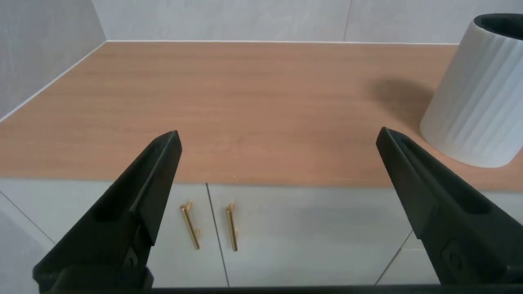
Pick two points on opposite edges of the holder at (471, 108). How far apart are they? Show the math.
Physical span ≈ 22.9 cm
Edge pixels: (471, 22), (471, 165)
Apparent span = 165 - 22 = 143 px
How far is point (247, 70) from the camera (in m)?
0.728
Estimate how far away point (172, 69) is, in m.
0.726
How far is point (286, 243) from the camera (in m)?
0.605
